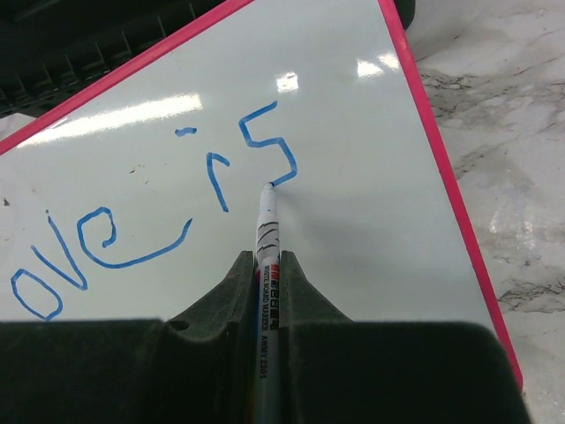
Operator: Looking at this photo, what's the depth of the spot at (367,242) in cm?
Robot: 18.2 cm.
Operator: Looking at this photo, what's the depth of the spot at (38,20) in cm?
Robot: 22.3 cm.
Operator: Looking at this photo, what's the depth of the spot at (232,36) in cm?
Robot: 15.0 cm.
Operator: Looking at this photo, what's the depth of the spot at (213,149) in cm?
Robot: 17.1 cm.
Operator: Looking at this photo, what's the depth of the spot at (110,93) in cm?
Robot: 16.8 cm.
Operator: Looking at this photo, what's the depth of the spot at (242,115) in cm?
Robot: 16.2 cm.
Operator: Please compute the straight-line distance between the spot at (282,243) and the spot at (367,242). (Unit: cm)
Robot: 4.5 cm.
